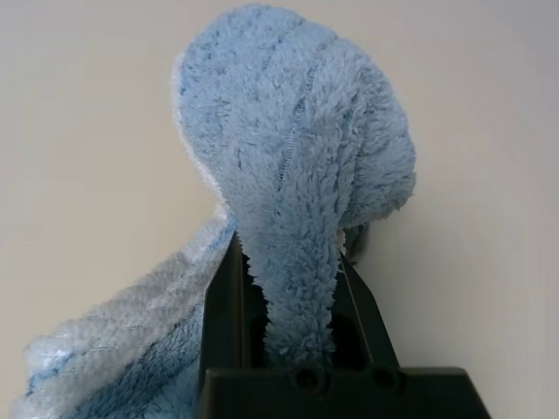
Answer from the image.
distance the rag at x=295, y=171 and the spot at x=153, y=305 5.6 cm
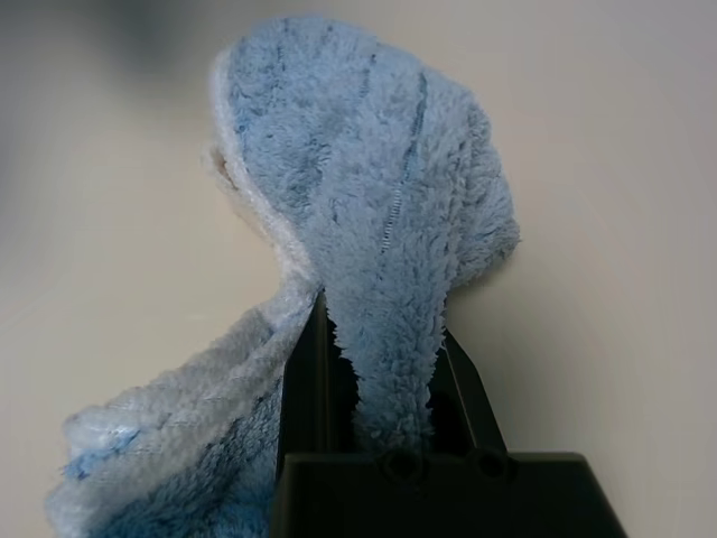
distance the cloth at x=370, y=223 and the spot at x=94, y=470 8.3 cm
